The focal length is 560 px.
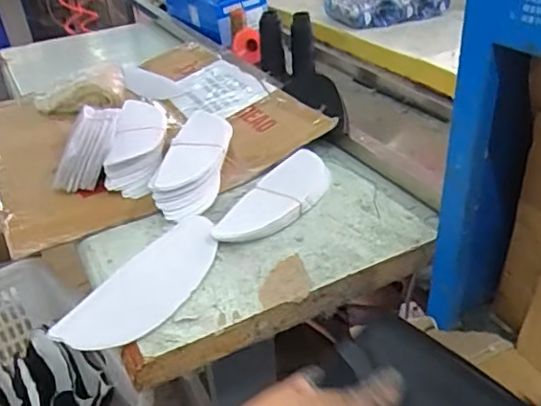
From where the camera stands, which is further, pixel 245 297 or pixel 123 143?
pixel 123 143

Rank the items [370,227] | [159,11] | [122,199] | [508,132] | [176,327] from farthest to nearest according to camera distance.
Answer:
1. [159,11]
2. [122,199]
3. [370,227]
4. [176,327]
5. [508,132]

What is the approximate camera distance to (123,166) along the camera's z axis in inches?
30.03

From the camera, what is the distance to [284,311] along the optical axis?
584 mm

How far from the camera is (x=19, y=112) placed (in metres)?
1.06

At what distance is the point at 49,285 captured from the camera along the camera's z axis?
3.039 ft

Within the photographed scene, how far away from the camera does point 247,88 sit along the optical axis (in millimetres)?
1001

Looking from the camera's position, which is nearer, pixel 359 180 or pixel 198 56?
pixel 359 180

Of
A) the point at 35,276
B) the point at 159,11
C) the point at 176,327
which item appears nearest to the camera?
the point at 176,327

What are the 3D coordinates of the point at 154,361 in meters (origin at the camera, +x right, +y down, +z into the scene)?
(-0.111, 0.151, 0.532)

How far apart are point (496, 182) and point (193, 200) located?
1.251 ft

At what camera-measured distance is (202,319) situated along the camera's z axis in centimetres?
56.6

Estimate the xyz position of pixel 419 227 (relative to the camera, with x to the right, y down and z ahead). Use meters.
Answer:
(0.182, 0.030, 0.676)

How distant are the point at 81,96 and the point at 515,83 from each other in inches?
31.15

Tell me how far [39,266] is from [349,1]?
0.78m

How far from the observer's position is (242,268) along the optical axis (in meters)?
0.63

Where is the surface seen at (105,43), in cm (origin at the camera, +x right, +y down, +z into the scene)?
(-43.6, -42.2, 147.4)

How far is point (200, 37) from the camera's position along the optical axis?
130.1 cm

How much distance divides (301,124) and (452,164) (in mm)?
416

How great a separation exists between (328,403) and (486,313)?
0.40 meters

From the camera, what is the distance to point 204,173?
0.73 m

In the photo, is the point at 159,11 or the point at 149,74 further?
the point at 159,11

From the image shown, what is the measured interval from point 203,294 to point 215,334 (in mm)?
58
